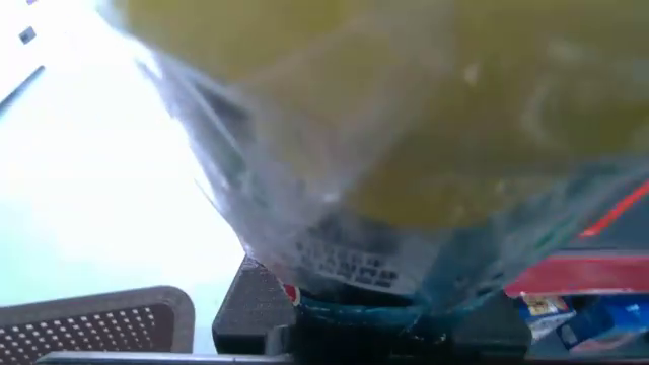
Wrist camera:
Input: If you stretched a string from the surface at [117, 314] straight to the surface at [20, 330], how long would it be?
1. 0.084 m
2. 0.042 m
3. 0.168 m
4. 0.021 m
Output: 1. 0.084 m
Input: If you stretched a string from the surface at [141, 332] straight to the surface at [145, 338], how long would it be?
Output: 0.007 m
Input: Is the surface at [20, 330] nearer than 0.7 m to the camera or not?
1. No
2. Yes
Output: 2. Yes
Input: How far off is the surface at [117, 314] from whoever took this picture?
1. 0.299 m
2. 0.491 m
Output: 1. 0.299 m
